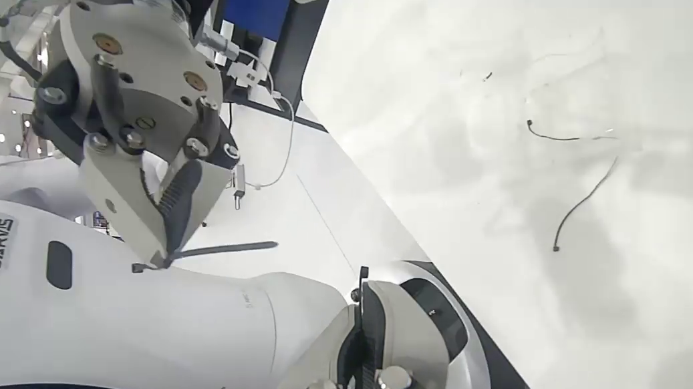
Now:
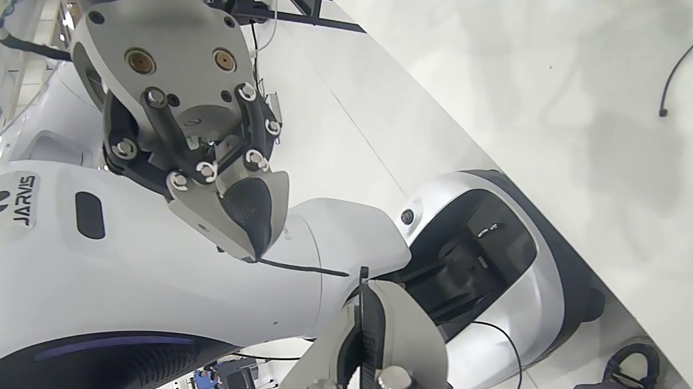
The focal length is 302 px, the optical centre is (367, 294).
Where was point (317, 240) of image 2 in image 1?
[275, 310]
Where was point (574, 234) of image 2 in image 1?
[494, 327]
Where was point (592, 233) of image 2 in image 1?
[506, 328]
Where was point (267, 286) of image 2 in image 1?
[225, 346]
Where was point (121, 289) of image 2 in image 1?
[74, 339]
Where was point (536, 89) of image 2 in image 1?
[466, 219]
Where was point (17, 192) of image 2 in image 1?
out of view
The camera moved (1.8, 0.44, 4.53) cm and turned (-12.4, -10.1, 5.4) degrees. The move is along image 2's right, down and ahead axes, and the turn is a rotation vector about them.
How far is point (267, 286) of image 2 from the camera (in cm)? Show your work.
Match in image 1: (225, 346)
Lens distortion: small
Without the rotation = (225, 346) rotated by (12.4, 10.1, -5.4) degrees = (289, 289)
Shift in x = 289 - 267 = 22 px
Pixels from centre = 289 - 367 = -78 px
Depth = (focal length · move right - pixels from centre · move ahead) / shift = (302 · 1.8 - (-78) · 4.53) / 22 = (543.6 - (-353.34)) / 22 = 896.94 / 22 = 40.8 cm
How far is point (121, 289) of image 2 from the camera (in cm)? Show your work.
Match in image 1: (74, 339)
Lens distortion: small
Without the rotation = (74, 339) rotated by (12.4, 10.1, -5.4) degrees = (168, 293)
Shift in x = 168 - 121 = 47 px
Pixels from centre = 168 - 367 = -199 px
Depth = (focal length · move right - pixels from centre · move ahead) / shift = (302 · 1.8 - (-199) · 4.53) / 47 = (543.6 - (-901.47)) / 47 = 1445.07 / 47 = 30.7 cm
